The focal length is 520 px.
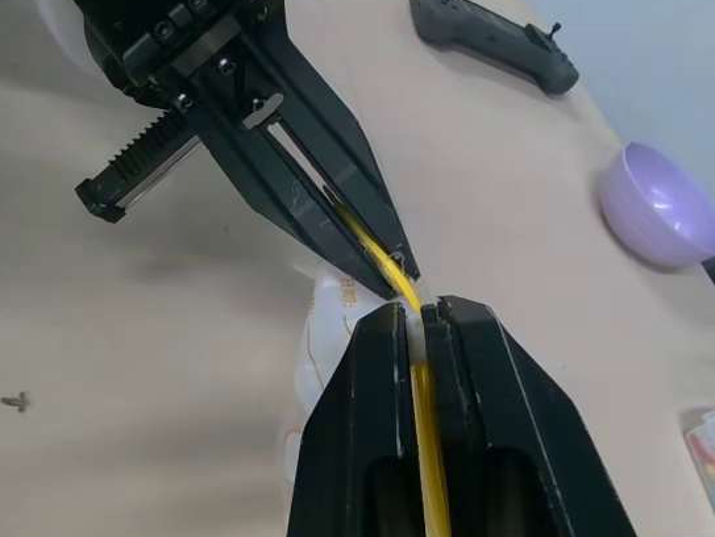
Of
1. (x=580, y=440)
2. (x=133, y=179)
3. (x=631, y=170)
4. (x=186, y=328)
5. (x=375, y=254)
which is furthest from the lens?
(x=631, y=170)

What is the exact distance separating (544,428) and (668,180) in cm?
49.1

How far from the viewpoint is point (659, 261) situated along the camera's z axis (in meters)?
0.436

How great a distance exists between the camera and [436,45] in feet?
1.645

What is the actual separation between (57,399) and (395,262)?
0.143m

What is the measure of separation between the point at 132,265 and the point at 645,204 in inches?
15.04

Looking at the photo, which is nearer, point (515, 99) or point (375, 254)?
point (375, 254)

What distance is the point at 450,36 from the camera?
0.487 m

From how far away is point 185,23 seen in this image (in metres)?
0.122

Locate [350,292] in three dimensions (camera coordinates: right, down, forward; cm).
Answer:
(-0.1, 0.6, 12.4)

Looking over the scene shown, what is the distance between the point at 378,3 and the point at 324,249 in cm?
43.2

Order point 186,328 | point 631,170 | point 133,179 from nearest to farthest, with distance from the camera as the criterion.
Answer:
point 133,179 < point 186,328 < point 631,170

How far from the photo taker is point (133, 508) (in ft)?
0.599

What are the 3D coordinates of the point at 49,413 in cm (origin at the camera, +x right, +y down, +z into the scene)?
(-10.8, 5.1, 18.5)

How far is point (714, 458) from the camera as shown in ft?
1.132

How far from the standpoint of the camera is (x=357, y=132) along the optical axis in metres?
0.127

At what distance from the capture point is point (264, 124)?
130mm

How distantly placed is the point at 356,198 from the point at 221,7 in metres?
0.055

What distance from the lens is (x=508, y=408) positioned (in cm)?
6.4

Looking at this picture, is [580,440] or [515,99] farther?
[515,99]

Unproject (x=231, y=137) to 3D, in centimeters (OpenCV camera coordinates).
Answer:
(-3.1, -3.3, 13.2)

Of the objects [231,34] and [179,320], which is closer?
[231,34]

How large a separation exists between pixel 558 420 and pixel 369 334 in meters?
0.029
